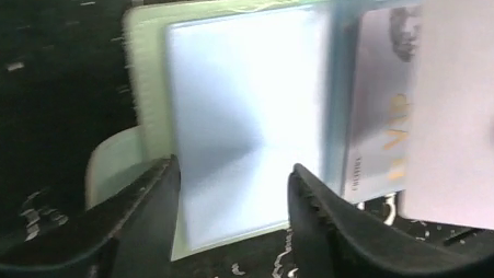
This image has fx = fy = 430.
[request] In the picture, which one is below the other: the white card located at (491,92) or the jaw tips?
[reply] the jaw tips
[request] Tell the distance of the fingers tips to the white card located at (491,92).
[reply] about 8 cm
